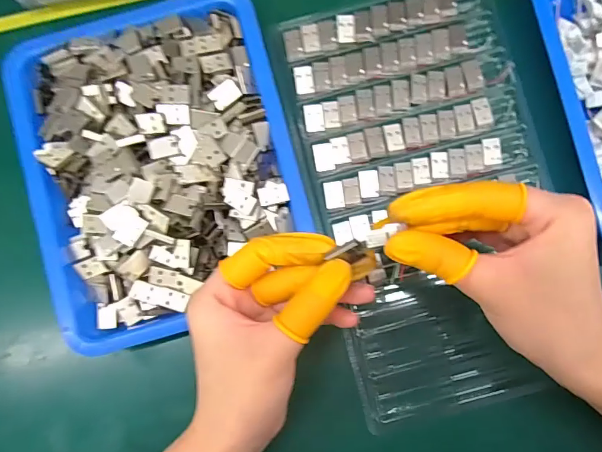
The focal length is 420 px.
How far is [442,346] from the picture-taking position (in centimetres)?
27.2

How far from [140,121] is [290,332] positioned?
0.171m

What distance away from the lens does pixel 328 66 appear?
0.313m

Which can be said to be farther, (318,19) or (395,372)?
(318,19)

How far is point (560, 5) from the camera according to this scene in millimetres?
290

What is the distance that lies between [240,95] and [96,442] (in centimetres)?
25.3

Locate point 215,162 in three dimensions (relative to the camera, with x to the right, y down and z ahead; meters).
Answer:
(-0.052, -0.038, 0.286)

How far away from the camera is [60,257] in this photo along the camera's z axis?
301mm

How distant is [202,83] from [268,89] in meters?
0.044

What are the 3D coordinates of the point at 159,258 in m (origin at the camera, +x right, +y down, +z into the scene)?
(-0.088, 0.022, 0.285)

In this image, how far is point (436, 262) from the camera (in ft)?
0.630

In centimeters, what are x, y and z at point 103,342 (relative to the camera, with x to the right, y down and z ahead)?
(-12.3, 7.6, 28.3)

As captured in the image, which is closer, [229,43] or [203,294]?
[203,294]

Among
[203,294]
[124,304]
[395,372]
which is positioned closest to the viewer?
[203,294]

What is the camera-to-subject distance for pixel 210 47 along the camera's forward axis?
0.309 m

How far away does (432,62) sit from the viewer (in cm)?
30.3

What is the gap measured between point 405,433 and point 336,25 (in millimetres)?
285

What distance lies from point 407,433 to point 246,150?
21.2cm

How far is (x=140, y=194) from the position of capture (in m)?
0.281

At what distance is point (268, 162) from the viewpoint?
29.6cm

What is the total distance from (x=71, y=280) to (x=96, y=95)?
0.120 metres

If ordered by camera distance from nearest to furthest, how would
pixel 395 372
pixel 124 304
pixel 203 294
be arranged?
1. pixel 203 294
2. pixel 395 372
3. pixel 124 304
